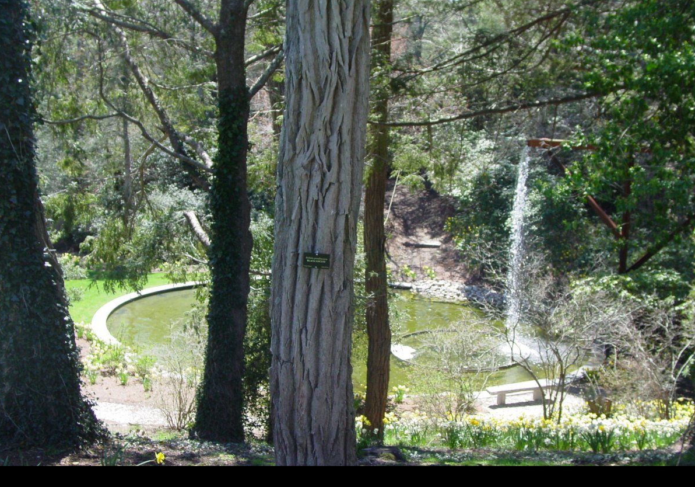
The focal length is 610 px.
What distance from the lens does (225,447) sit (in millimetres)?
7601

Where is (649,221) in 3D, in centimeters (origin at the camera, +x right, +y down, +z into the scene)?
(332, -24, 669)

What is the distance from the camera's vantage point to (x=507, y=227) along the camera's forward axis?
21.4 metres

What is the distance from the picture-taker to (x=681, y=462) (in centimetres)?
505

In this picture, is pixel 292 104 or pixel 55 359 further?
pixel 55 359

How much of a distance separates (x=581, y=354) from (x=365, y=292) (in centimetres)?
401

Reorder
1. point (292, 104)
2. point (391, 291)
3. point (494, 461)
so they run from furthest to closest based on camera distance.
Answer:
point (391, 291)
point (494, 461)
point (292, 104)

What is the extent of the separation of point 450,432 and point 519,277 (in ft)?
18.9

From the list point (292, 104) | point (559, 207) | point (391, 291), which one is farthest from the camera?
point (559, 207)

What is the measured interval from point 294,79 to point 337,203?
870 millimetres

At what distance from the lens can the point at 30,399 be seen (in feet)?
19.7

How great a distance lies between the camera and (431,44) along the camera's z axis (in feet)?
43.2

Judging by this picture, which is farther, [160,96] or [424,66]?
[160,96]

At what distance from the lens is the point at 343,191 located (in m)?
4.01

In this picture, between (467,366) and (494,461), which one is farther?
(467,366)

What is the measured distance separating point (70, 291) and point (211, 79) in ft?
23.4

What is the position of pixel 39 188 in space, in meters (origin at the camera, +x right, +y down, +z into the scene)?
(-3.24, -0.57, 6.42)

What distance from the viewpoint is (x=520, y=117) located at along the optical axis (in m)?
15.3

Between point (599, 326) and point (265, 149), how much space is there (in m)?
6.77

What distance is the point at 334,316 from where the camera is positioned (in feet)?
13.4

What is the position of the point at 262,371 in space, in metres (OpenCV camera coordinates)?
(-1.43, 2.16, 10.27)

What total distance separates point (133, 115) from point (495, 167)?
14144 mm

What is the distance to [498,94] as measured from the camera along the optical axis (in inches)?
369
